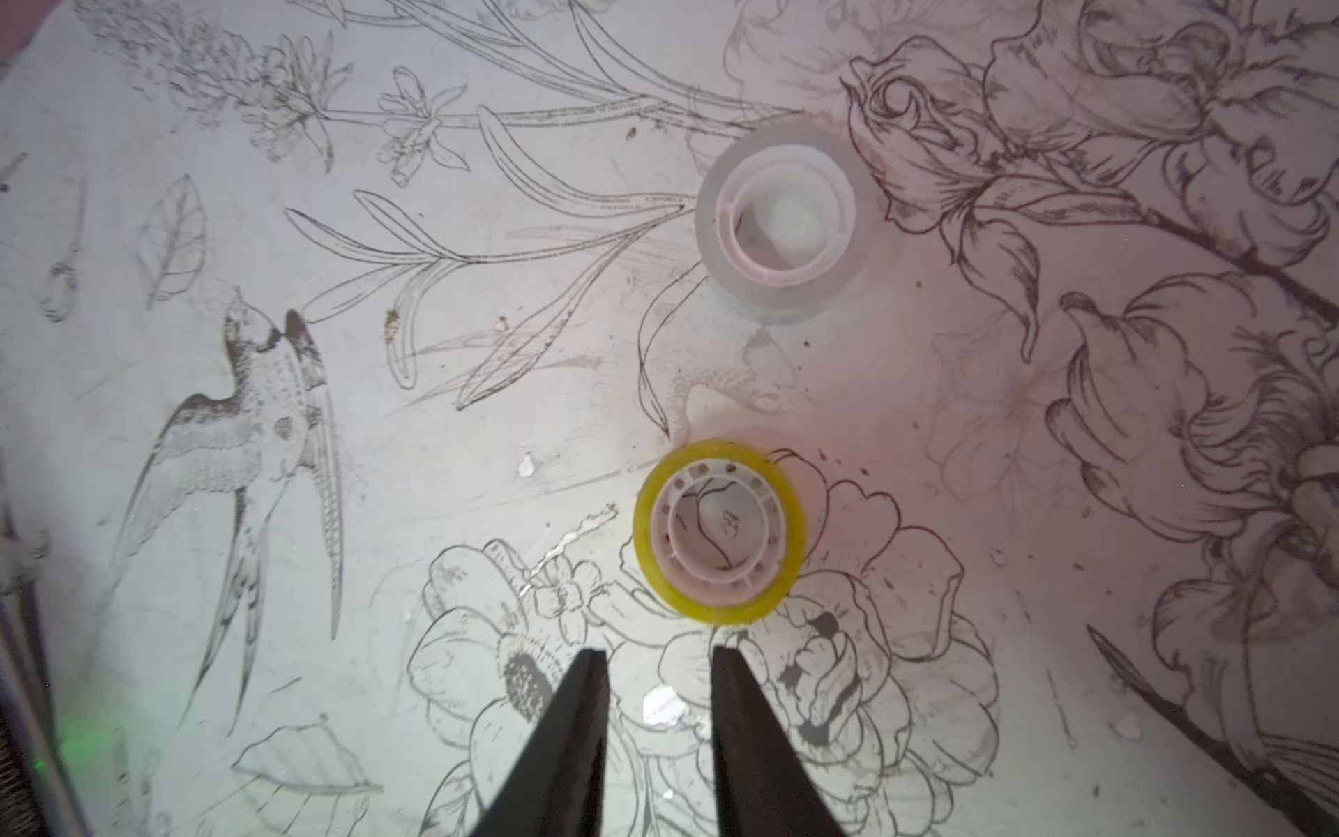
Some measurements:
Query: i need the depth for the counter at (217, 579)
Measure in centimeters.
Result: 17.1 cm
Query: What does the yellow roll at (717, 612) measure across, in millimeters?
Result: 45 mm
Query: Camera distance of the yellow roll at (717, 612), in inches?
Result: 4.8 in
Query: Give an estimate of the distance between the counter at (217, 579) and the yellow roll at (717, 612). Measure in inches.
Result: 7.2 in
